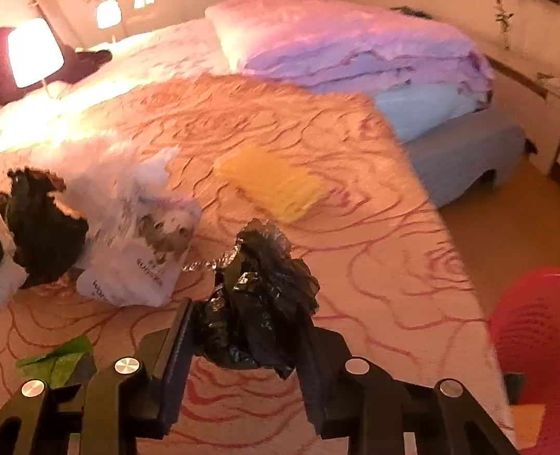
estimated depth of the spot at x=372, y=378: 7 cm
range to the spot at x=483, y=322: 15 cm
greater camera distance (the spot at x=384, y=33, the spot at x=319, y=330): The spot at x=384, y=33
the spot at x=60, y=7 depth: 226 cm
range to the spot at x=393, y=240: 20 cm
